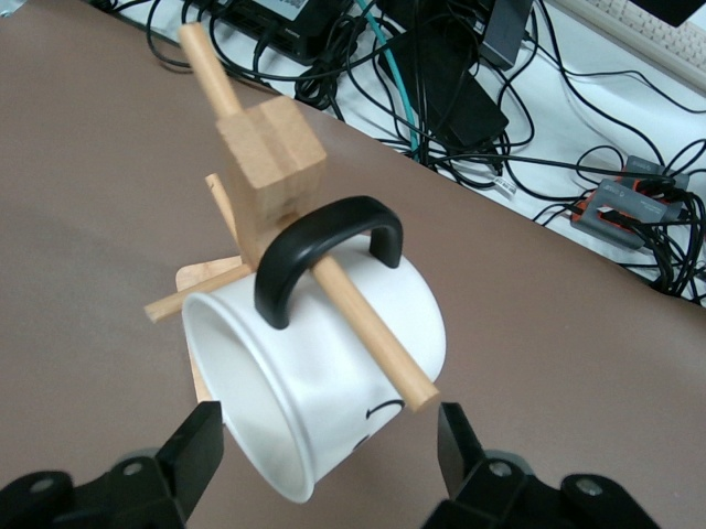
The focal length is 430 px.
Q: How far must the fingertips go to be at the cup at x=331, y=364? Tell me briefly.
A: I'd put it at 3.0 centimetres.
